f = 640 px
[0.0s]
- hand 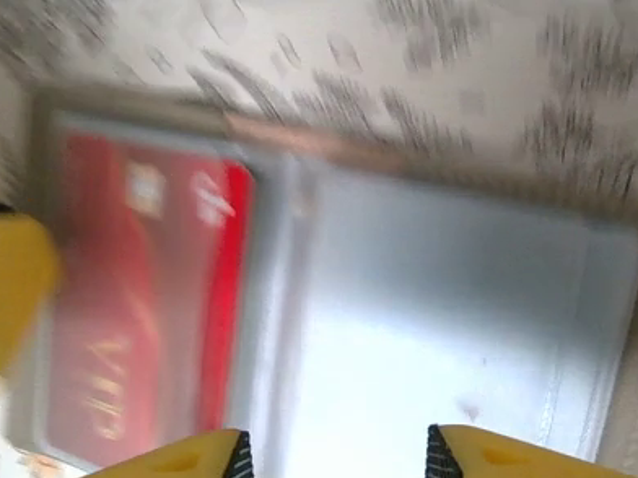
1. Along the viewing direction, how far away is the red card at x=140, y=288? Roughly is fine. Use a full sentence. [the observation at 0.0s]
Relative to the camera, the red card at x=140, y=288 sits at a depth of 15 cm.
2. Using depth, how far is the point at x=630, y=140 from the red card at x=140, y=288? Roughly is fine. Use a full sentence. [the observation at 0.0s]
The point at x=630, y=140 and the red card at x=140, y=288 are 11 cm apart.
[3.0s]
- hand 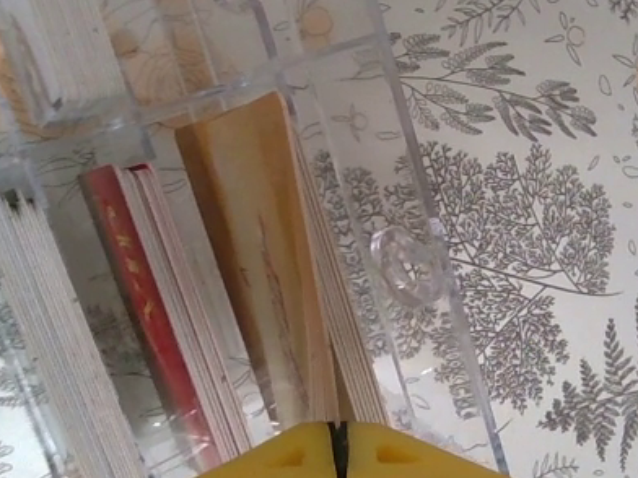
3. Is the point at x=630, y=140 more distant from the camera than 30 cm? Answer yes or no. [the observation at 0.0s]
No.
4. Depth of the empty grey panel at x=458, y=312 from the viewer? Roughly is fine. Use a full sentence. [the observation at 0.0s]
Looking through the camera, the empty grey panel at x=458, y=312 is about 13 cm away.
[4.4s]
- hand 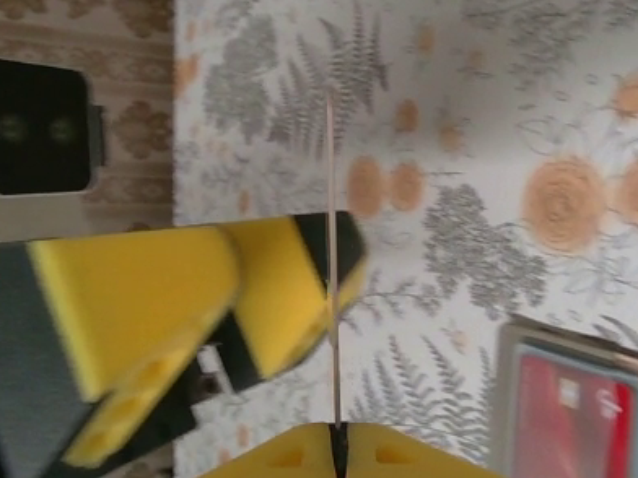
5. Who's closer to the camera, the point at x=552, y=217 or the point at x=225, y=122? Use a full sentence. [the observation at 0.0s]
Of the point at x=552, y=217 and the point at x=225, y=122, the one in front from the camera's view is the point at x=552, y=217.
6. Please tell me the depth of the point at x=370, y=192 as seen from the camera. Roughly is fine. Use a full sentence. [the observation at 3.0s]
The distance between the camera and the point at x=370, y=192 comes out to 23 cm.
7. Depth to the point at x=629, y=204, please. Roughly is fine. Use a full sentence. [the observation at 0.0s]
The distance between the camera and the point at x=629, y=204 comes out to 12 cm.
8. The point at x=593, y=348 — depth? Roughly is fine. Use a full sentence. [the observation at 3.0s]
The range from the camera to the point at x=593, y=348 is 27 cm.
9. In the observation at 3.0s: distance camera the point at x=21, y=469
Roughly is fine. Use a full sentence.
From where the picture was taken, the point at x=21, y=469 is about 20 cm away.
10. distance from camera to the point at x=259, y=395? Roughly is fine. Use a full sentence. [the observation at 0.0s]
The camera is separated from the point at x=259, y=395 by 15 cm.
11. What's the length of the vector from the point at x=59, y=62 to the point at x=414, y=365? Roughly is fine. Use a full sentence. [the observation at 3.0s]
The distance from the point at x=59, y=62 to the point at x=414, y=365 is 16 cm.
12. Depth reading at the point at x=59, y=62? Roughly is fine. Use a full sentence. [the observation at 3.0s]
The point at x=59, y=62 lies at roughly 19 cm from the camera.
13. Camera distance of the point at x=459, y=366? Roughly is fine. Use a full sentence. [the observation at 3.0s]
The point at x=459, y=366 appears at a camera distance of 25 cm.
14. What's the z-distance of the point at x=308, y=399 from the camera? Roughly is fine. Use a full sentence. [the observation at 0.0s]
The distance between the camera and the point at x=308, y=399 comes out to 14 cm.
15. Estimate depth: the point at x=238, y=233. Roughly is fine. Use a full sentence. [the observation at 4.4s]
The distance from the camera to the point at x=238, y=233 is 21 cm.
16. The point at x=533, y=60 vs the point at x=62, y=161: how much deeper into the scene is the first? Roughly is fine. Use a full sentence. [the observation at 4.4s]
The additional distance from the camera to the point at x=533, y=60, beyond the point at x=62, y=161, is 7 cm.
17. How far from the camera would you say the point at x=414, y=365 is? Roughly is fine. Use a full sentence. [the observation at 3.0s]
The distance between the camera and the point at x=414, y=365 comes out to 24 cm.
